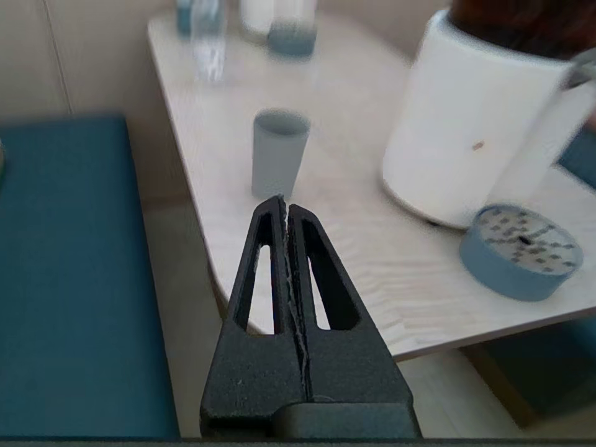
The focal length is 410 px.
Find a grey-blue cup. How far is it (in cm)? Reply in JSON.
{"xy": [281, 125], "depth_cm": 56.3}
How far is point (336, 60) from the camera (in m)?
1.015
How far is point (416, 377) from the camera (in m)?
1.213
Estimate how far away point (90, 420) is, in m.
0.604
